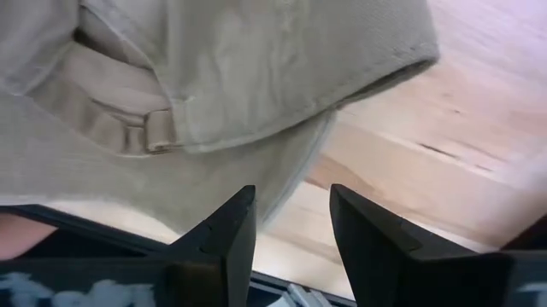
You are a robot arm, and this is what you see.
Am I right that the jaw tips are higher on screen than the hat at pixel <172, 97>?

no

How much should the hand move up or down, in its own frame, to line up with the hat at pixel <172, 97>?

up: 0.03 m

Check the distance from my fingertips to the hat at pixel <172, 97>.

0.08 m

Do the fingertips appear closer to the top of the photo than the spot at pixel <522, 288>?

yes

